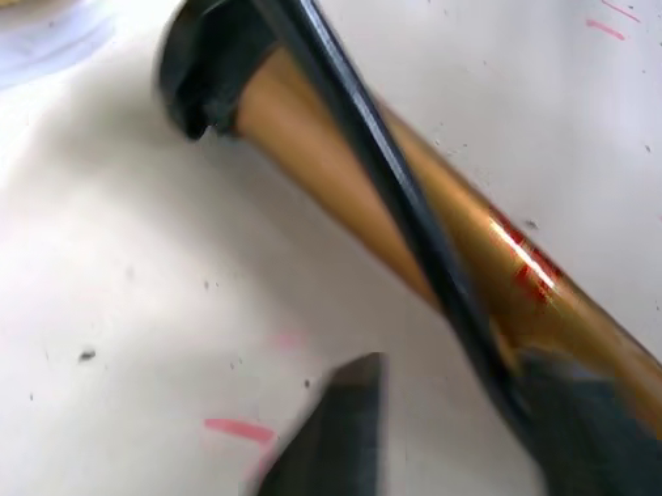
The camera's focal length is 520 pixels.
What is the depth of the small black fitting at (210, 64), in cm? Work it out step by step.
Actual size: about 1.8 cm
Opposite edges: (164, 43), (246, 82)
Size in the image = sqrt((246 - 164)^2 + (82 - 43)^2) = 91 px
Depth = focal length * actual size / size in the image = 520 * 1.8 / 91 = 10.3 cm
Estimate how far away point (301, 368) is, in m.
0.114
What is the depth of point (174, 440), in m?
0.099
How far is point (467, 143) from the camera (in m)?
0.162
